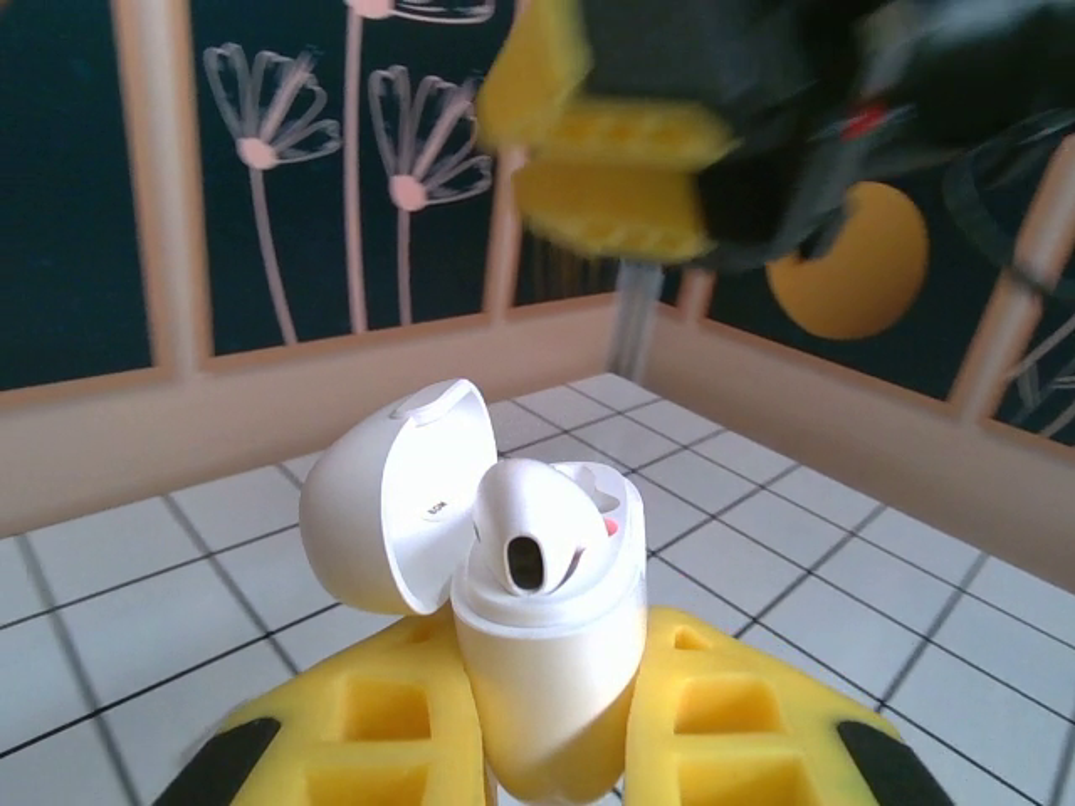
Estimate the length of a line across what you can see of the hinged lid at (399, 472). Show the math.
Real size ≈ 2.9 cm
Endpoints: (358, 608), (425, 388)
Size in pixels = √((425 - 358)² + (608 - 388)²) = 230 px
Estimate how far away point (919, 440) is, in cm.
73.9
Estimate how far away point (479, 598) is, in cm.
6.9
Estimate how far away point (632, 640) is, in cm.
7.2
